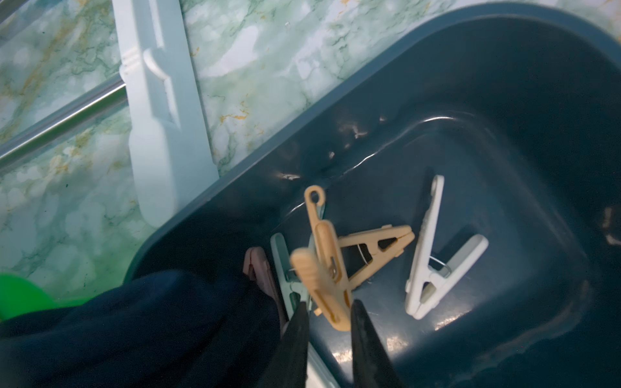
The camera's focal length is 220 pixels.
If you cut the photo in half but wanted to keep the white clothespin at (421, 258), which half would you throw away, right or left?
A: right B: left
B
As the camera sees it, on which side, right or left, is the white clothespin at (421, 258) free to be touched without a sideways swipe also catching the mint-green clothespin at (283, 265)?
A: right B: left
A
